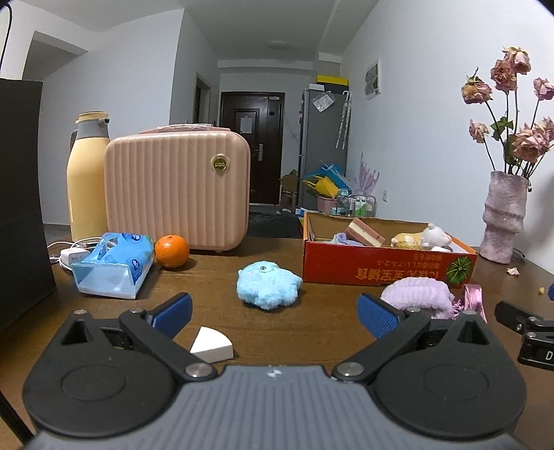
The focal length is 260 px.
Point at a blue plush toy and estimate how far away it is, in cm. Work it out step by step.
Location: (264, 285)
Edges: (238, 274), (297, 297)
Apparent size = √((297 - 238)² + (297 - 274)²) = 63 px
Real size ≈ 8.6 cm
Depth = focal length · real size / apparent size = 260 · 8.6 / 63 = 35.5 cm
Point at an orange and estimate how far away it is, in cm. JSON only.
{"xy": [172, 252], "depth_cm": 41.2}
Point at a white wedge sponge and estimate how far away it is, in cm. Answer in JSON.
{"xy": [212, 345], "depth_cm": 22.7}
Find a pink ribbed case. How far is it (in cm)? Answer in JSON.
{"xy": [166, 181], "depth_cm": 44.9}
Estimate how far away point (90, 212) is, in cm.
47.7
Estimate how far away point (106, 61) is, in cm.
208.7
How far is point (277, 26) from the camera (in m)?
2.609
